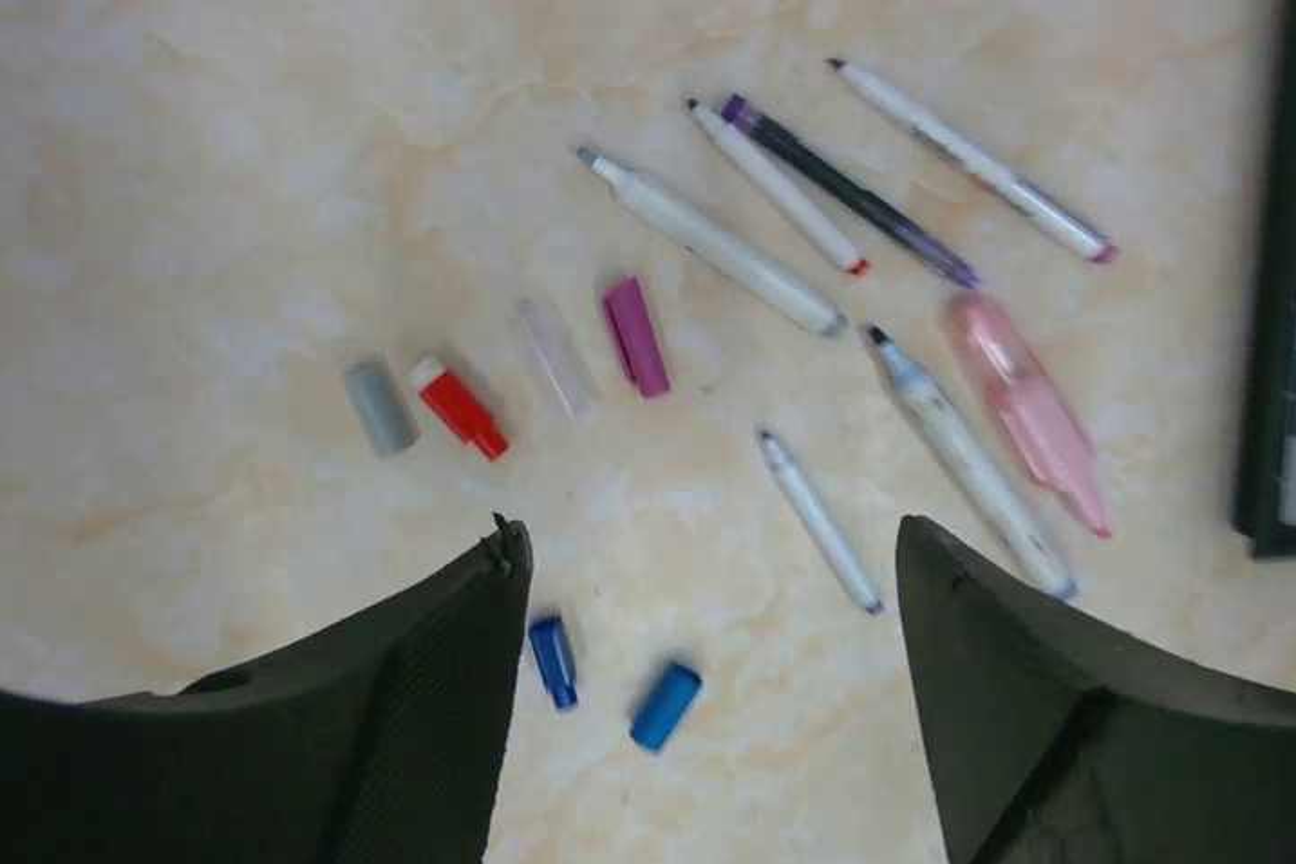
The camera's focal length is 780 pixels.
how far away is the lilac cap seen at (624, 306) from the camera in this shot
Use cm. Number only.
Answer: 27.2
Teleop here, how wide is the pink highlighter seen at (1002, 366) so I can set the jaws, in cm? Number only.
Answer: 2.6
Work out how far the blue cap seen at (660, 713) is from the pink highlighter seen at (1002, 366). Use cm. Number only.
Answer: 18.4
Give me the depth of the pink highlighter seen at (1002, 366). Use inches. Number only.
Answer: 11.8
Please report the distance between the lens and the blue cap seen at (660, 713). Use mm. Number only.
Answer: 291
